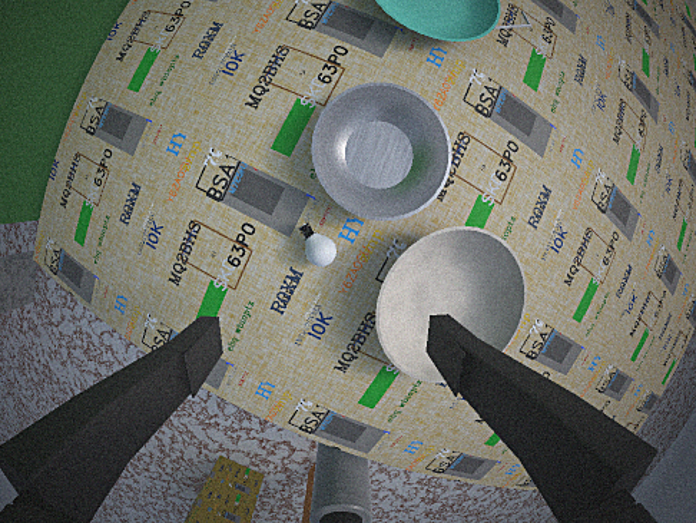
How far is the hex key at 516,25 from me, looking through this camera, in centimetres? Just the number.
23.9

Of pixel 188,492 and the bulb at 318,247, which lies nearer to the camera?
bulb at 318,247

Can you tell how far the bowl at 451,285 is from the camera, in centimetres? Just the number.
28.8

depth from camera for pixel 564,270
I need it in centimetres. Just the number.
29.5

